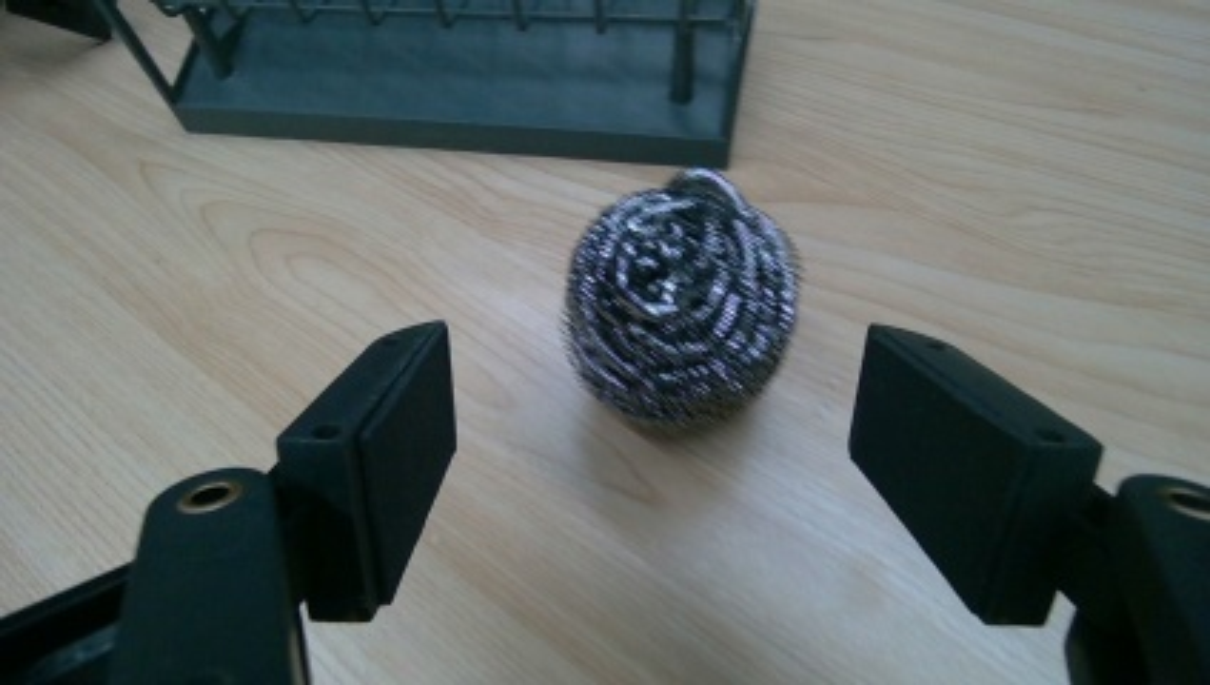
- Work out how far the steel-wool scouring ball is from the camera's viewpoint. I need it in mm. Reply in plain English.
- Its depth is about 131 mm.
- How wide do my fingers need to spread to hold the steel-wool scouring ball (mm)? Reply in plain English.
- It measures about 55 mm.
